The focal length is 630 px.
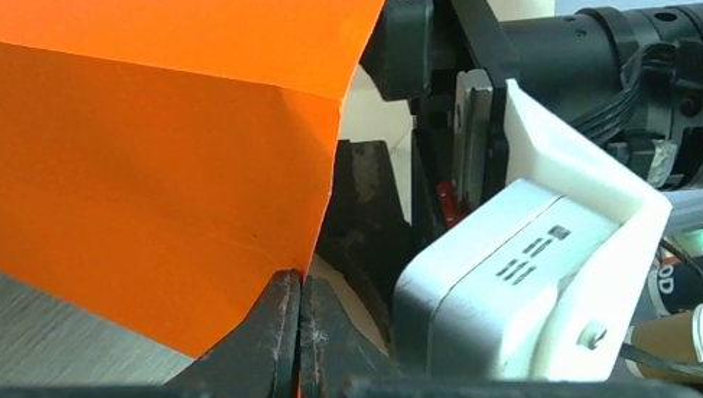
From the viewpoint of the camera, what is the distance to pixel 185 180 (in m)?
0.150

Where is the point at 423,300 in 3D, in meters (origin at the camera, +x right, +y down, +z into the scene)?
(0.012, 0.018, 0.110)

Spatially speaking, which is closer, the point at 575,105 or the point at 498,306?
the point at 498,306

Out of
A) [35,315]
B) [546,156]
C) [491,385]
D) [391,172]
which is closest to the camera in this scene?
[491,385]

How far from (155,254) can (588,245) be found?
0.116 metres

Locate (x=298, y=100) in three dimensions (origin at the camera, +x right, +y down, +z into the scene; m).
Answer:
(-0.011, -0.019, 0.121)

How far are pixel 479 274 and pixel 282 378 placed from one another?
43mm

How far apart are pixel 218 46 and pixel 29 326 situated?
0.256m

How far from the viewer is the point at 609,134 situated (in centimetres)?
17.7

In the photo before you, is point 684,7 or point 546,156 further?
point 684,7

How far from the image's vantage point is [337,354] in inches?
3.61

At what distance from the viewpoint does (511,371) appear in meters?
0.106

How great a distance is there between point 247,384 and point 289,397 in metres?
0.013

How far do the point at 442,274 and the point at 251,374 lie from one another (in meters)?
0.042

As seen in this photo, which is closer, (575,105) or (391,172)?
(575,105)

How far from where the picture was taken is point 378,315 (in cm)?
20.5

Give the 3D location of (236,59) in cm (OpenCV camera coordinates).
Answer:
(-2.4, -2.9, 13.0)

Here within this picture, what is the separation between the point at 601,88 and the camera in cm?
17.5

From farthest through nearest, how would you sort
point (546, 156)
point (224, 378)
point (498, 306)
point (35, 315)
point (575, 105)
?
1. point (35, 315)
2. point (575, 105)
3. point (546, 156)
4. point (498, 306)
5. point (224, 378)

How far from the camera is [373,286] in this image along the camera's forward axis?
0.204 m

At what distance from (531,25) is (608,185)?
81 millimetres

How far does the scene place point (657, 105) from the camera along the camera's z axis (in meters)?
0.176

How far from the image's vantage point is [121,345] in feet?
1.157
